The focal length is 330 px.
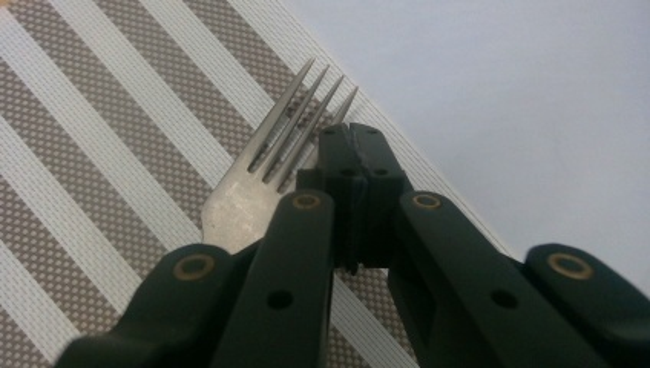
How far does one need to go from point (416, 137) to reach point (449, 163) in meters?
0.014

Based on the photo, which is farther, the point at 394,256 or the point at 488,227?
the point at 488,227

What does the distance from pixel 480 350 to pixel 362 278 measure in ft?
0.191

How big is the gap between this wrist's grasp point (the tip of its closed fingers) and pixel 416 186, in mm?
26

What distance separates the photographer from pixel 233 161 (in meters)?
0.108

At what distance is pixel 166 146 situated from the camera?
10.6 cm

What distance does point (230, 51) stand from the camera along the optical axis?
0.112m

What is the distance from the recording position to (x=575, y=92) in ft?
0.390

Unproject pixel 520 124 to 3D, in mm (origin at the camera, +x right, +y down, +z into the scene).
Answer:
(68, -21, 116)

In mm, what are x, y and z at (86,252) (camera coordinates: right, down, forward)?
(-73, 21, 100)

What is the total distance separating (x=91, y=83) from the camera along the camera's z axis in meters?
0.107

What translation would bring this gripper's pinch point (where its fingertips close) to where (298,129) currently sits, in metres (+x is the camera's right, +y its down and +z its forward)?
(-0.014, -0.014, 0.005)

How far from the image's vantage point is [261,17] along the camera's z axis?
116mm

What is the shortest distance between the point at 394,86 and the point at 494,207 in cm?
5.3

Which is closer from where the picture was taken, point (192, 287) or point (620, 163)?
point (192, 287)

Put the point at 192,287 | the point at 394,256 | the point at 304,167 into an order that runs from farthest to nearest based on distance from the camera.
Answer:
the point at 304,167 > the point at 394,256 > the point at 192,287

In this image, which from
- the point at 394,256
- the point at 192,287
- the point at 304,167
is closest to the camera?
the point at 192,287

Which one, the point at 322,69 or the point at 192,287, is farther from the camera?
the point at 322,69

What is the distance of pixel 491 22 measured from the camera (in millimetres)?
122

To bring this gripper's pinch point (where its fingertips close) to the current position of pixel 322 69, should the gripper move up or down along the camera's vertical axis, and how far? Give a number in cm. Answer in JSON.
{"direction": "up", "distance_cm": 3.4}

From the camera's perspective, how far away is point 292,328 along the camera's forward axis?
0.049 metres

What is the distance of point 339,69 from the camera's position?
11.4 centimetres

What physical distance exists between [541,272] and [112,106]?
125mm

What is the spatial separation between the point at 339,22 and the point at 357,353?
0.363ft

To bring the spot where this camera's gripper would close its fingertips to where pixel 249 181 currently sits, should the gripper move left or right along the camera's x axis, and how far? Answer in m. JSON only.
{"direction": "left", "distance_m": 0.029}

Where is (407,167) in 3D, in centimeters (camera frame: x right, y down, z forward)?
(2.7, -0.5, 11.1)
